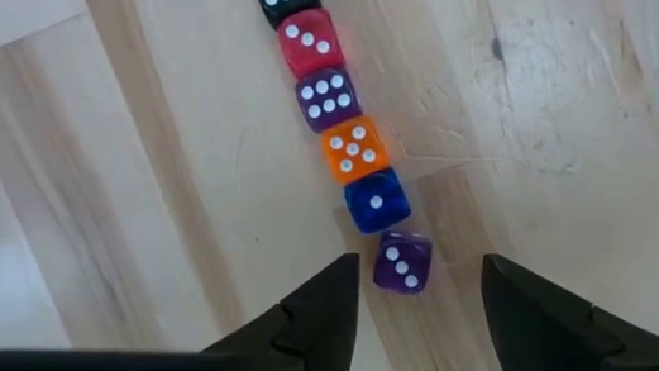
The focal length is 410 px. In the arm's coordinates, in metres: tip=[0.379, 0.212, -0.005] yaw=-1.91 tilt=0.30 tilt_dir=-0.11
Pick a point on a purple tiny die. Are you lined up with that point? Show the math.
Purple tiny die: pixel (402, 261)
Going straight down, the gripper lands at: (423, 268)
Error right in the image ≈ -0.005 m
Error up in the image ≈ 0.002 m
Image right, in the arm's axes = (cos(yaw), sin(yaw)) = (cos(-1.91), sin(-1.91)) = (-0.333, -0.943)
Image up, in the arm's axes = (-sin(yaw), cos(yaw)) = (0.943, -0.333)
Move = error right × image right + error up × image up = -0.005 × (-0.333, -0.943) + 0.002 × (0.943, -0.333) = (0.004, 0.004) m
Target = tip + move = (0.379, 0.212) + (0.004, 0.004) = (0.383, 0.216) m
Length of the move = √(0.004² + 0.004²) = 0.006 m
Lined up (within 0.02 m)? 0.006 < 0.02, so yes
